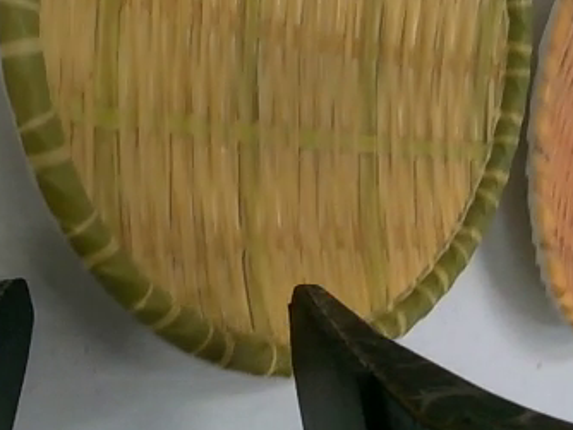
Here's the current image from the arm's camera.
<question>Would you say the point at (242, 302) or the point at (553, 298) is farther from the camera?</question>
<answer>The point at (553, 298)</answer>
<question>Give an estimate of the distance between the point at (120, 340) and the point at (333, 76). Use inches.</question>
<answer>Roughly 3.7 inches</answer>
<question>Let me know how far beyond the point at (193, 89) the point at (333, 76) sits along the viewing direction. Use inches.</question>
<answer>Roughly 1.4 inches</answer>
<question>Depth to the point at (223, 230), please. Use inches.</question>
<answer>Roughly 6.5 inches</answer>
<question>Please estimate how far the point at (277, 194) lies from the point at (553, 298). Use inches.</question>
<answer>Roughly 5.3 inches</answer>
